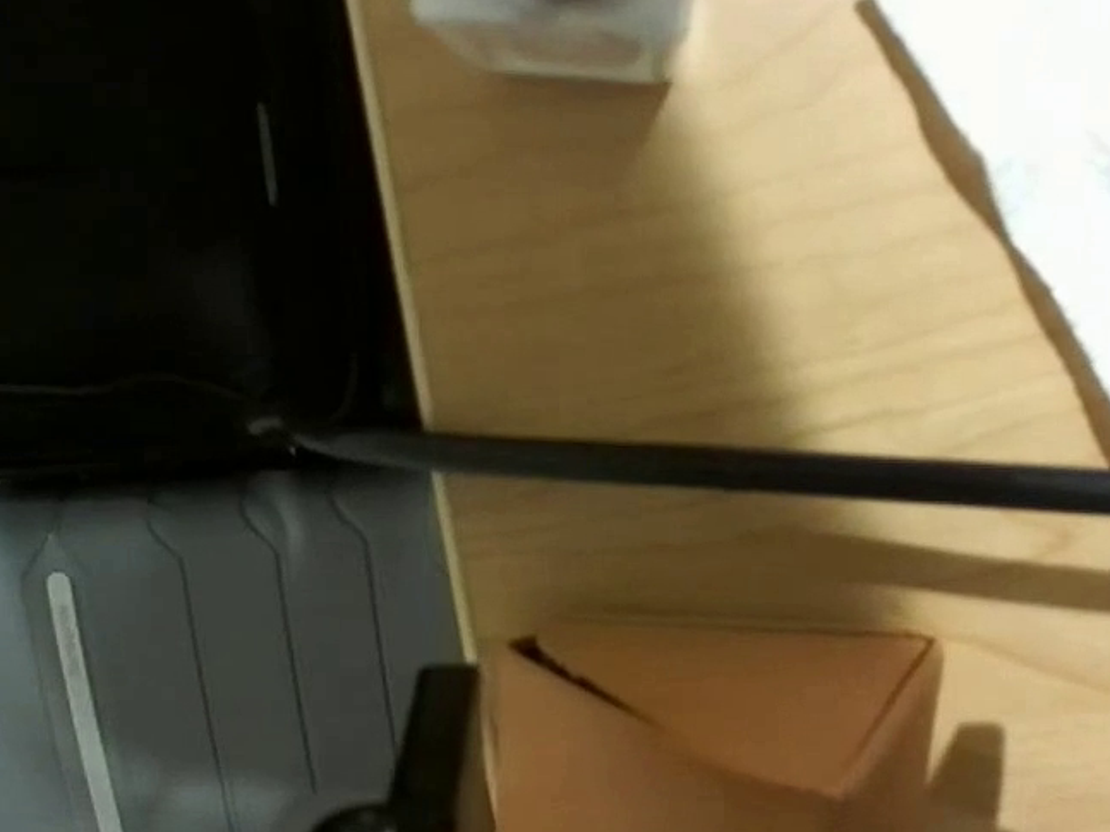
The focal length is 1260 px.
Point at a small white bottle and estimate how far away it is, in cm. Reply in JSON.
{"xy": [582, 26], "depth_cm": 13.5}
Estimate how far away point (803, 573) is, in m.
0.21
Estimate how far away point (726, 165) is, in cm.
18.8
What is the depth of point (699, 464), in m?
0.18
